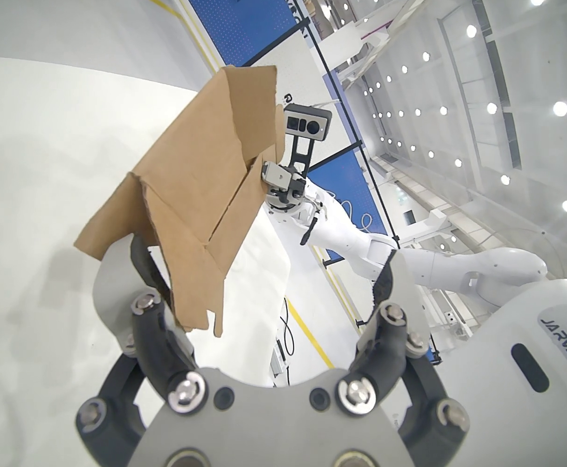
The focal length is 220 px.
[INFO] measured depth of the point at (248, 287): 48.8 centimetres.
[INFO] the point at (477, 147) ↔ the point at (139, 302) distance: 604.9 centimetres.
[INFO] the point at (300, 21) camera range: 237.5 centimetres.
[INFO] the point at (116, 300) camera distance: 7.6 centimetres.
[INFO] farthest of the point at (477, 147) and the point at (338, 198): The point at (477, 147).
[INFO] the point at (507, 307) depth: 34.6 centimetres.
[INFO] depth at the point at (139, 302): 7.5 centimetres.
